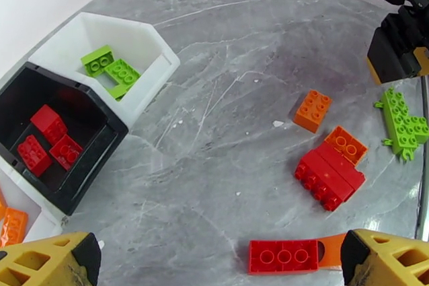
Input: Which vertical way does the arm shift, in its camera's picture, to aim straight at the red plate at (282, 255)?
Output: Down.
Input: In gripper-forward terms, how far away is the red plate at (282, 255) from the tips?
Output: 3.3 inches.
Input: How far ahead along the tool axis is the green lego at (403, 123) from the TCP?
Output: 8.4 inches.
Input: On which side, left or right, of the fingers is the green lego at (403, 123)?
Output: Right.
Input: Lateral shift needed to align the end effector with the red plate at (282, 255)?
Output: 2.1 inches right.
